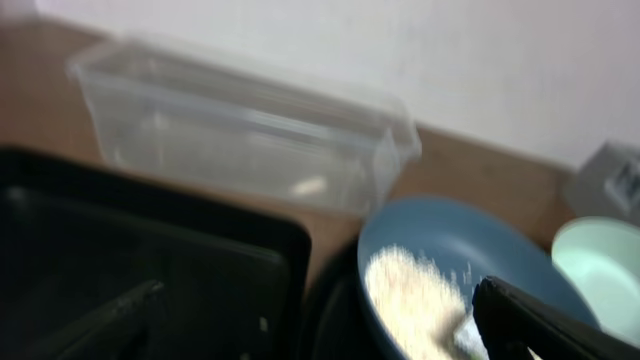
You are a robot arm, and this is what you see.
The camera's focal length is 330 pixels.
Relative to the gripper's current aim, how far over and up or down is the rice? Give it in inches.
Right by 3.2 inches, down by 5.6 inches
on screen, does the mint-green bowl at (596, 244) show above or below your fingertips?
Above
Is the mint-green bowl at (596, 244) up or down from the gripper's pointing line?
Down
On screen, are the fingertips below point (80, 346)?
No
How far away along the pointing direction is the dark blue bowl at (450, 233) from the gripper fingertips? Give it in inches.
~8.2 inches
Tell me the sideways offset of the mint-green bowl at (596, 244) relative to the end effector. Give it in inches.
Right by 11.3 inches
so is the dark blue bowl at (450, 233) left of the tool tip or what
No
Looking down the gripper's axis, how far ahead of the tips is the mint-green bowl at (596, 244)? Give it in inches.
~8.0 inches
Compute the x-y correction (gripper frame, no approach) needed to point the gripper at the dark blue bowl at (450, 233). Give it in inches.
Right by 5.2 inches, down by 4.9 inches
